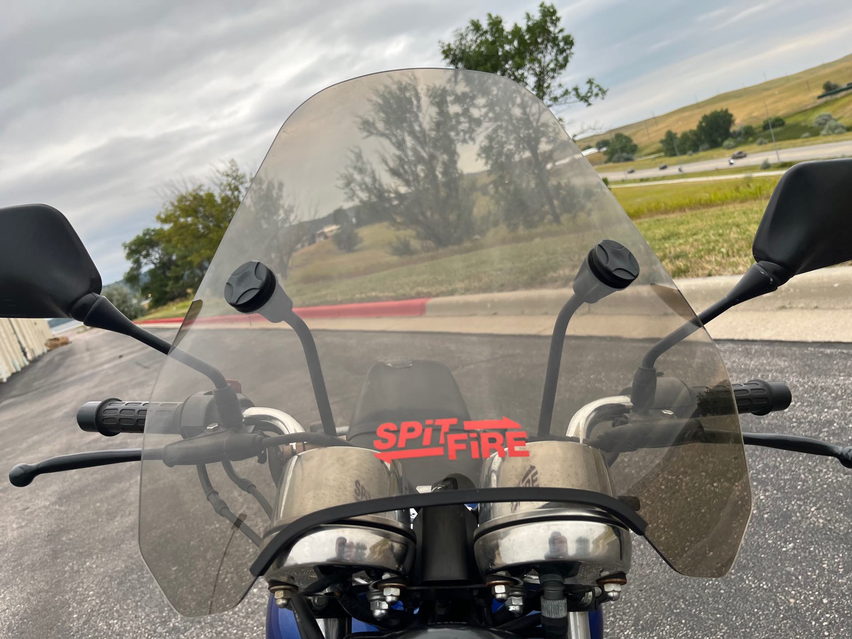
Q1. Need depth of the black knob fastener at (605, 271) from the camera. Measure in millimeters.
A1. roughly 595 mm

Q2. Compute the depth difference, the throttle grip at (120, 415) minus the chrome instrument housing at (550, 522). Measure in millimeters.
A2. roughly 225 mm

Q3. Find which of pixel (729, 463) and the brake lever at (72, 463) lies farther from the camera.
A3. the brake lever at (72, 463)

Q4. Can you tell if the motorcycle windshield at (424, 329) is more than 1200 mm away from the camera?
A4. no

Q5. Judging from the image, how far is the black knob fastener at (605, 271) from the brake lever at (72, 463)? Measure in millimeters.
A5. roughly 471 mm

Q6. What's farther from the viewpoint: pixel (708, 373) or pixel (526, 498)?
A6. pixel (708, 373)

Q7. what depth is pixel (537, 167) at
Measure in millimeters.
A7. roughly 702 mm

